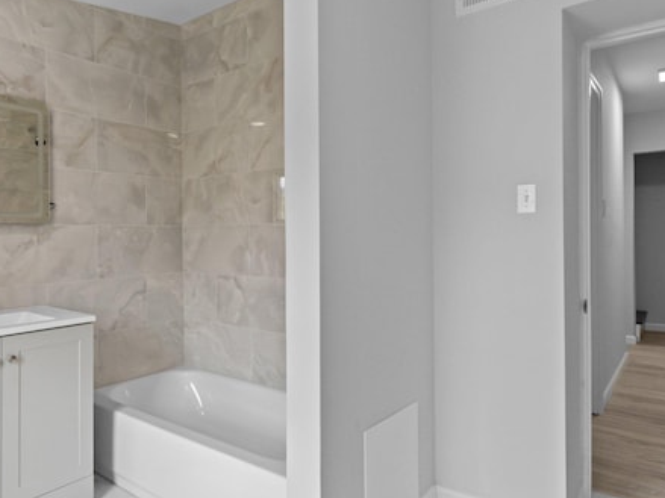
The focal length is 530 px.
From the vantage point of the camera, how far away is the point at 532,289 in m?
2.18

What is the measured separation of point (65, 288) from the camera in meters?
2.74

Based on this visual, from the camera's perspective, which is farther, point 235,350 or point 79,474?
point 235,350

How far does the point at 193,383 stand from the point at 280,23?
2185 millimetres

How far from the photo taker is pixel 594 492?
2599 millimetres

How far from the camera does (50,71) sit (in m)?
2.64

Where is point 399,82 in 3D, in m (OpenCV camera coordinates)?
(0.26, -0.67, 2.14)

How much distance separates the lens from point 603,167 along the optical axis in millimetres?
3950

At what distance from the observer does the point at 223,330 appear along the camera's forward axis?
320 cm

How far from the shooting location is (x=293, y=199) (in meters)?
1.75

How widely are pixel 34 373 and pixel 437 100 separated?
6.86 ft

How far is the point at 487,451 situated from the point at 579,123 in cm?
143

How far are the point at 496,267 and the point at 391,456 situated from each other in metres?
0.86

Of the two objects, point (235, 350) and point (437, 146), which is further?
point (235, 350)

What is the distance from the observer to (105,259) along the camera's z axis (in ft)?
9.62

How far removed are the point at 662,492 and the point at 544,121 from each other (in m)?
1.79

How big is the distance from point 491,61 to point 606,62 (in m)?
2.14

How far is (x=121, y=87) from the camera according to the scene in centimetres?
297

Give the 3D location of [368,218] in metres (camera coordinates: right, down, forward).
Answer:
(0.13, -0.11, 1.96)

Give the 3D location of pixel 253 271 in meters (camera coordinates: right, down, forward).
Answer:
(-0.46, 0.13, 3.02)

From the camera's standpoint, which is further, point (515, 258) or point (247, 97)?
point (247, 97)
